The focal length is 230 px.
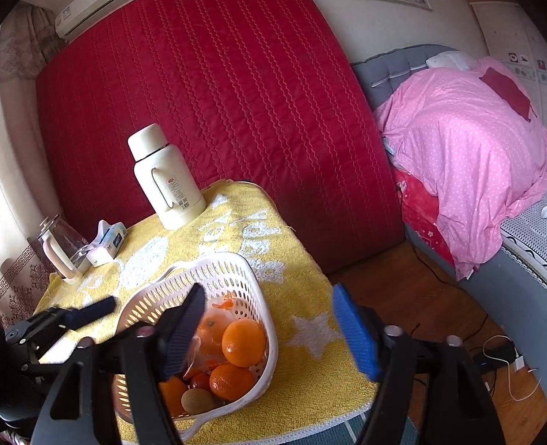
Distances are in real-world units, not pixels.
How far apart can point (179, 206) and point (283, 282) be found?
325 mm

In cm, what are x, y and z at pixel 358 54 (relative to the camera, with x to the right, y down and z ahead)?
(54.4, -106.7, 105.6)

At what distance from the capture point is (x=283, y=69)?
34.50 inches

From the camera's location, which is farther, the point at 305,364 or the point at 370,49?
the point at 370,49

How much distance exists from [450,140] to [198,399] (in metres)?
0.996

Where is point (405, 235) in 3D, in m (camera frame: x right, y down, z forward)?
(0.763, 0.072, 1.142)

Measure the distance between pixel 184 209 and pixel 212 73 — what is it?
754 millimetres

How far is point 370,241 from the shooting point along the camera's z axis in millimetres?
1118

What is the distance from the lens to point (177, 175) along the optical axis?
458 millimetres

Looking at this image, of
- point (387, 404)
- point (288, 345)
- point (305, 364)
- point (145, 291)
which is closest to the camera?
point (387, 404)

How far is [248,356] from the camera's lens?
153mm

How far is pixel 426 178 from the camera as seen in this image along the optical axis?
33.08 inches

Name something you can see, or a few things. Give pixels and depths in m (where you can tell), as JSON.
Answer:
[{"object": "white perforated basket", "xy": [233, 262], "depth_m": 0.222}, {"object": "red mattress", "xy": [215, 99], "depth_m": 0.882}, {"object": "glass jug", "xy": [60, 246]}, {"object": "tissue pack", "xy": [107, 244], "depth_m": 0.470}, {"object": "cream thermos flask", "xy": [167, 180], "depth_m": 0.444}, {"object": "pink duvet", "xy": [463, 154]}]

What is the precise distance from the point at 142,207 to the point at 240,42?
937 millimetres

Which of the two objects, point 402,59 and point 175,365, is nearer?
point 175,365

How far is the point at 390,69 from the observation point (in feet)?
3.515

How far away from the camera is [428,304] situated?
0.780m

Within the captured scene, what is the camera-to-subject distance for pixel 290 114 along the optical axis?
36.71 inches
